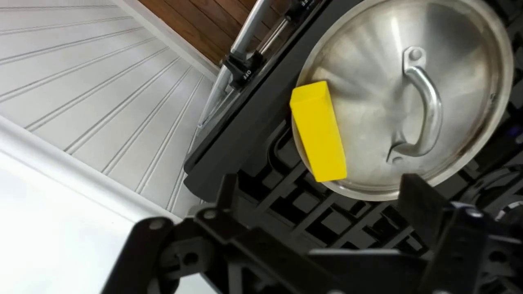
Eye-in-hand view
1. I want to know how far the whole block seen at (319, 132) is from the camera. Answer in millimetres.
230 millimetres
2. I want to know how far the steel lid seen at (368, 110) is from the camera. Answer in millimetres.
256 millimetres
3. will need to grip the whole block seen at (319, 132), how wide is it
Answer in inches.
1.2 inches
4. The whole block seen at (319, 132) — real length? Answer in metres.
0.083 metres
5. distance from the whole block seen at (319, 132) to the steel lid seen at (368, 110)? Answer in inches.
2.2 inches
